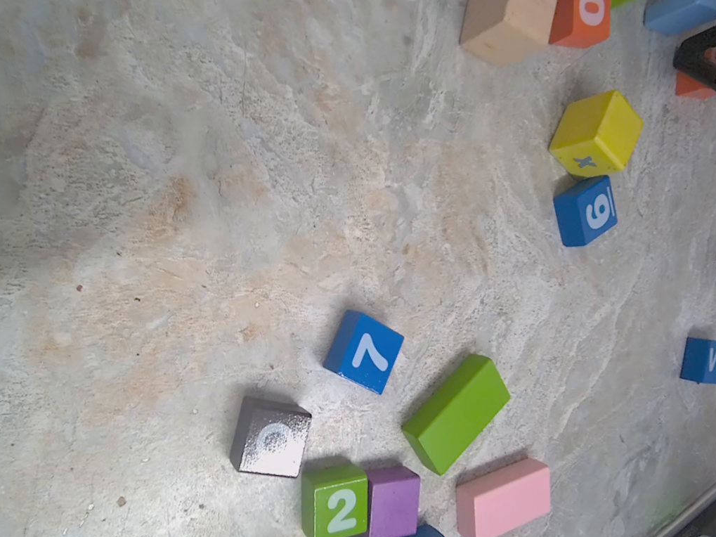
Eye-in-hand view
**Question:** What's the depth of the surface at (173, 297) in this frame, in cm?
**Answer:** 18.9

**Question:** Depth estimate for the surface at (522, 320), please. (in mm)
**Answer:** 295

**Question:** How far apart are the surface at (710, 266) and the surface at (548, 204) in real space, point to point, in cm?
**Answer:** 18.1

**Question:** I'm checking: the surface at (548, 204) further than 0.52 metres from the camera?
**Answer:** no

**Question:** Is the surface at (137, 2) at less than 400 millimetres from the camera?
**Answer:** yes

